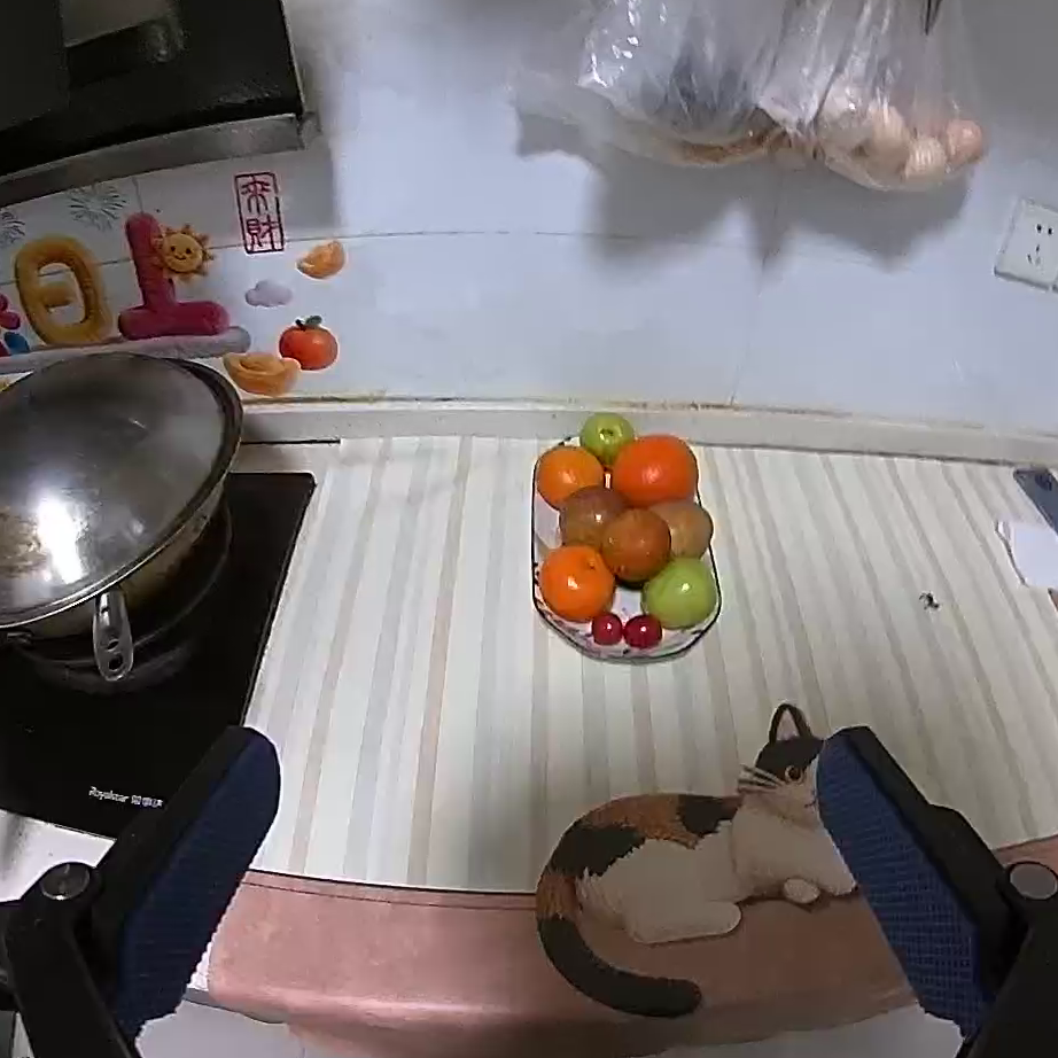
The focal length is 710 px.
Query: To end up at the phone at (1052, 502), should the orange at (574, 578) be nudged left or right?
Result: right
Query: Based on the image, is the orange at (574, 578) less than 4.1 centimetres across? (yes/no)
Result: no
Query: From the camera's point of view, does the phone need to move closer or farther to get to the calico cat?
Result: closer
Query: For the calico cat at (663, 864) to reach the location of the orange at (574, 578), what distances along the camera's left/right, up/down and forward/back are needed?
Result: left by 5.9 centimetres, up by 19.3 centimetres, forward by 10.5 centimetres
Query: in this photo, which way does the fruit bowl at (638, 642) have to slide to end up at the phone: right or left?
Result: right
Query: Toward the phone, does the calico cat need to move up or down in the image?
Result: up
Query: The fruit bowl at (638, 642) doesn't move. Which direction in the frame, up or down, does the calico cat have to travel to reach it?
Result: up
